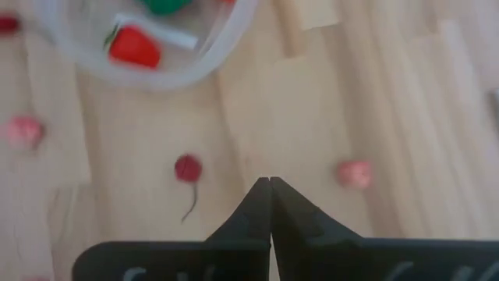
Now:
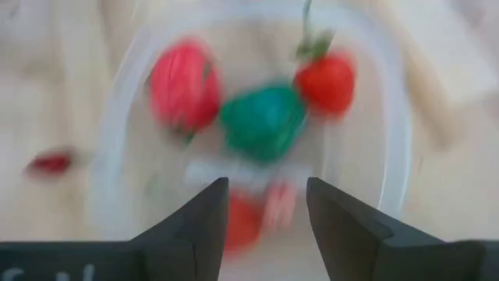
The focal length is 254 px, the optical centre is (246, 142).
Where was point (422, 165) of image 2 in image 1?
[270, 65]
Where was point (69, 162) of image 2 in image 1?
[16, 25]
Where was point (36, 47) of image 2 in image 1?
out of view
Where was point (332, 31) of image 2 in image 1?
out of view
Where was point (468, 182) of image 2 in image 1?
[293, 78]
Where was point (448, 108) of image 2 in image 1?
[296, 32]
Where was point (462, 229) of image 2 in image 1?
[281, 104]
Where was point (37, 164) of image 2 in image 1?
out of view
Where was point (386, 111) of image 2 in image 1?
[257, 26]
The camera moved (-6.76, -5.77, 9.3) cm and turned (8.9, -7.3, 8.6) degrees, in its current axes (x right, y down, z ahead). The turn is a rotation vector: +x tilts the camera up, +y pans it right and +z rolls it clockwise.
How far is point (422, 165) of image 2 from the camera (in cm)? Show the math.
Same point in image 1: (270, 65)
Lens distortion: small
Corrected for the turn = (270, 65) rotated by (-8.9, 7.3, -8.6) degrees = (293, 100)
Shift in x = 293 - 422 = -129 px
Pixels from centre = 293 - 246 = 47 px
Depth = (focal length * move right - pixels from centre * move ahead) / shift = (254 * (-6.76) - 47 * 9.3) / (-129) = (-1717.04 - 437.1) / (-129) = -2154.14 / (-129) = 16.7 cm
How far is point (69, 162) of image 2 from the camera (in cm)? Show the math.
Same point in image 1: (16, 25)
Lens distortion: small
Corrected for the turn = (16, 25) rotated by (-8.9, 7.3, -8.6) degrees = (68, 106)
Shift in y = 106 - 162 = -56 px
Pixels from centre = 106 - 142 = -36 px
Depth = (focal length * move down - pixels from centre * move ahead) / shift = (254 * (-5.77) - (-36) * 9.3) / (-56) = (-1465.58 - (-334.8)) / (-56) = -1130.78 / (-56) = 20.2 cm
